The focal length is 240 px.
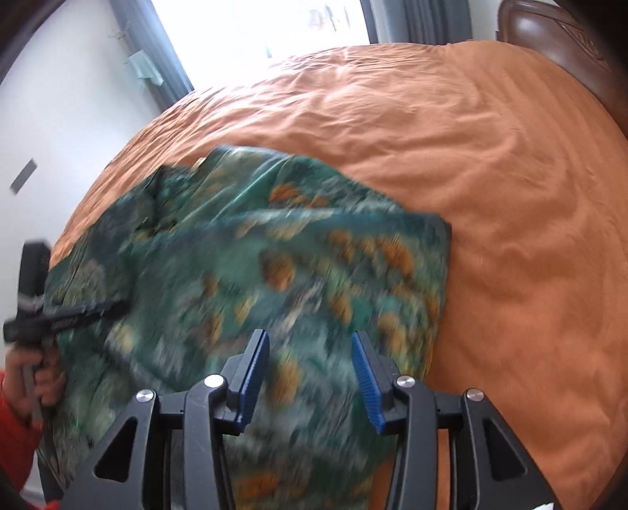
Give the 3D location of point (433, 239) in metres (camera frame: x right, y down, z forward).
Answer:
(0.084, -0.021, 0.147)

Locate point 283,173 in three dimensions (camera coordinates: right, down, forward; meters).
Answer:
(-0.024, -0.088, 0.207)

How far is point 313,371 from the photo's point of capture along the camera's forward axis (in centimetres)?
12.0

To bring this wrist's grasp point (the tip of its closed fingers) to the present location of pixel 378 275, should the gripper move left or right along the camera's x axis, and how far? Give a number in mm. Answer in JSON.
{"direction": "right", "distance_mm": 41}

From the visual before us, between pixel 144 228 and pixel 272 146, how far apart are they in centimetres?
20.9

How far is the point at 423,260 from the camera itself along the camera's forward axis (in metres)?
0.142

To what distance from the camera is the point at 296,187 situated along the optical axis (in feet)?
0.640

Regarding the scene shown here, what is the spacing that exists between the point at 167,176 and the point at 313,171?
0.906 feet

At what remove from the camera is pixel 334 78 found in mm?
491

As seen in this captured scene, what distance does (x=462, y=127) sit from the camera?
247 mm

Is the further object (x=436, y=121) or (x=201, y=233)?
(x=436, y=121)

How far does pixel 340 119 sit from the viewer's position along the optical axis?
1.033ft

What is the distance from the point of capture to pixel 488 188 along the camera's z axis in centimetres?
18.0

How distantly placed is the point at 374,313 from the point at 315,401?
59 millimetres

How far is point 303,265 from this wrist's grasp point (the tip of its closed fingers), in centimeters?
4.7

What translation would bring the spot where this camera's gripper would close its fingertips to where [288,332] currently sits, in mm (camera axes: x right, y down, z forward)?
(-13, 0, 6)

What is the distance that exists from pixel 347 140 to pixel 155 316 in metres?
0.294

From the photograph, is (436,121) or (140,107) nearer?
(436,121)

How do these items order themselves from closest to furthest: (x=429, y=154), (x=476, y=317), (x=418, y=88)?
(x=476, y=317) < (x=429, y=154) < (x=418, y=88)

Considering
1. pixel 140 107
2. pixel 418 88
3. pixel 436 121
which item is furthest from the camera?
pixel 140 107

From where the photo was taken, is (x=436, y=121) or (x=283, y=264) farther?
(x=436, y=121)

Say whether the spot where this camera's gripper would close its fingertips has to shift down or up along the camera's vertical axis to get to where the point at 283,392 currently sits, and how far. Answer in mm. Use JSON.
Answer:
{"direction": "down", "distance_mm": 29}

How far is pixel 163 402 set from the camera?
0.210 ft

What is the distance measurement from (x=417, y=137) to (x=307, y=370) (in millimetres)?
292

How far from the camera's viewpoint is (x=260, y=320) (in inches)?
5.63

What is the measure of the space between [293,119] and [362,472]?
435 millimetres

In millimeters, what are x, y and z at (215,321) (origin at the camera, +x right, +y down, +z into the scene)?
(-65, 36, 153)
